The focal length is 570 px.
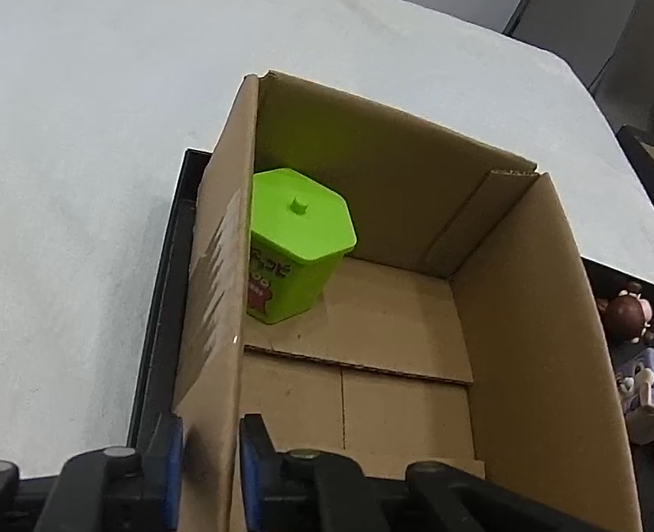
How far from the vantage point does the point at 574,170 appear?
0.502 m

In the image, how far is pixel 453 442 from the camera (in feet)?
0.862

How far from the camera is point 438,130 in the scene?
24.8 cm

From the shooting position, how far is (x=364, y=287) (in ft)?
0.971

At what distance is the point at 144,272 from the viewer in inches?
10.46

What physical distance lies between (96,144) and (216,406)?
22.6cm

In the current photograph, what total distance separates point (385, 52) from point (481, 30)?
0.210 metres

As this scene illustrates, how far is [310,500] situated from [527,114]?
0.521m

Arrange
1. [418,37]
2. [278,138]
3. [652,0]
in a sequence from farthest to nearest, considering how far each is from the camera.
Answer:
[652,0] → [418,37] → [278,138]

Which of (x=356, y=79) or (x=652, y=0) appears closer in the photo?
(x=356, y=79)

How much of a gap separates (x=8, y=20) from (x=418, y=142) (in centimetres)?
32.7

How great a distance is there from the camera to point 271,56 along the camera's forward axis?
0.433 meters

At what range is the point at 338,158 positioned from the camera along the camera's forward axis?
0.257m

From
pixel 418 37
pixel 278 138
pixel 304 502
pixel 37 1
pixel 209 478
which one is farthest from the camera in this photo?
pixel 418 37

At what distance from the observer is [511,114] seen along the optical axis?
0.521 meters

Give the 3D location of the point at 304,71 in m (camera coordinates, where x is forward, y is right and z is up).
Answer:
(0.434, -0.014, 0.153)

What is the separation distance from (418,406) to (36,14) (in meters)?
0.389

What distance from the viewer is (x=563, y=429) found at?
216 mm

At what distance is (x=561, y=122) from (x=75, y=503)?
0.593 metres

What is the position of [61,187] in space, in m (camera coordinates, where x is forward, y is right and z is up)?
(0.278, -0.139, 0.043)

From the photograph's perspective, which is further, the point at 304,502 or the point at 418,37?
the point at 418,37

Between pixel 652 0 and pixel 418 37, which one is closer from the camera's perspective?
pixel 418 37

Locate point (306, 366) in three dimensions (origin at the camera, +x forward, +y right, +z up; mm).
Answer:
(257, -9, -45)
